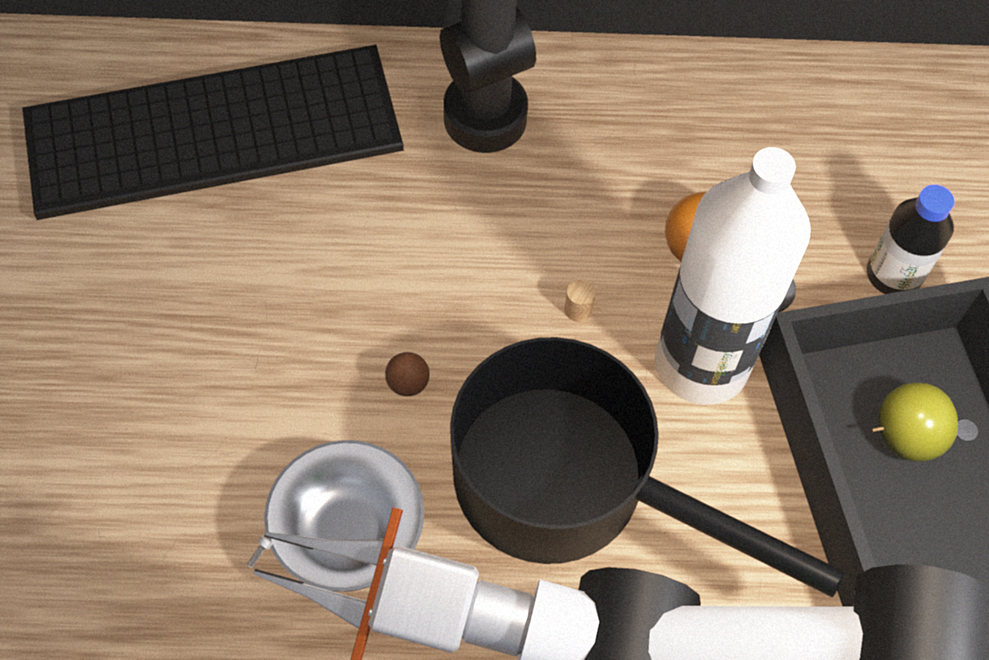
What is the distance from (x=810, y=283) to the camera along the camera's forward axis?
50.01 inches

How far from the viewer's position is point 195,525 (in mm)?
1141

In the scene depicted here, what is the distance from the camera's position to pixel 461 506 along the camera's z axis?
1144mm

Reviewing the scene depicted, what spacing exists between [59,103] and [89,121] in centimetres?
4.1

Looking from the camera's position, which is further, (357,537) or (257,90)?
(257,90)

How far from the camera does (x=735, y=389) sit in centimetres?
119.4

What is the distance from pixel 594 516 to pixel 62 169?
0.607 meters

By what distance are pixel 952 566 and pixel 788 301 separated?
0.272 metres

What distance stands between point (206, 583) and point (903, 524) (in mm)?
596

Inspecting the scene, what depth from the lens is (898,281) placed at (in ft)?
4.073

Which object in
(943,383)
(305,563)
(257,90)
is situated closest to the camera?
(305,563)

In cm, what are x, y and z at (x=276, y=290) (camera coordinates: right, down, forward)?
(-20.3, -3.7, 125.1)

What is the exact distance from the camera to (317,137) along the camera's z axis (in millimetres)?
1313

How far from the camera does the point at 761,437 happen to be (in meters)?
1.194

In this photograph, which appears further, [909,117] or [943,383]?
[909,117]

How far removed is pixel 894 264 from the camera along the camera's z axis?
122.5 cm

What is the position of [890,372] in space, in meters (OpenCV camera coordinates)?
(0.362, 0.039, 1.224)
